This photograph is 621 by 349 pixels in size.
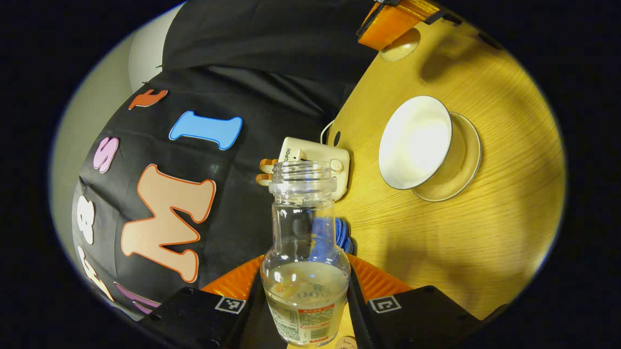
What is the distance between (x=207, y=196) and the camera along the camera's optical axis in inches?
16.70

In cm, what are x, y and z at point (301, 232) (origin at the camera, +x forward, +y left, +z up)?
(9.3, 0.5, -3.7)

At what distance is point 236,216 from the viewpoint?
43.6cm

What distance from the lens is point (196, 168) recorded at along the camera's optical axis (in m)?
0.443

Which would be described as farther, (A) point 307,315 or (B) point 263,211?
(B) point 263,211

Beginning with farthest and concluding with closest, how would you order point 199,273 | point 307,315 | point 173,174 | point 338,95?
point 338,95, point 173,174, point 199,273, point 307,315

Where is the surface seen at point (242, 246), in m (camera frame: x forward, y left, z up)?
(0.410, 0.186, -0.223)

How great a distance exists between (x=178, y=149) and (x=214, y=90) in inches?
14.35

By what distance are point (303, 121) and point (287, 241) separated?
0.649 m

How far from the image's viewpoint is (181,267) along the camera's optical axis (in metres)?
0.316

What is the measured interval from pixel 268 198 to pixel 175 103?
24.38 inches

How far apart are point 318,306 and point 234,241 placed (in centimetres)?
41.1

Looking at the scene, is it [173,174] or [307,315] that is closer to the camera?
[307,315]

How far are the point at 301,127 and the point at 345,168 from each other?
0.372m

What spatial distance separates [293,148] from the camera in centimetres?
33.2

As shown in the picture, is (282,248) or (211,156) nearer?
(282,248)

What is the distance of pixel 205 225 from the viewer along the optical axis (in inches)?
15.50

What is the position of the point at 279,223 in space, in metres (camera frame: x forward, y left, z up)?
(0.095, 0.018, -0.032)

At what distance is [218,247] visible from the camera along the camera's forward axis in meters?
0.385

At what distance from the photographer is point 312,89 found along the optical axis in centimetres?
75.0

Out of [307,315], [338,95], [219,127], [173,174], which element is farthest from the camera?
[338,95]

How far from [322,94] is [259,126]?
15.27 inches

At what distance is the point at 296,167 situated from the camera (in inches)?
3.74
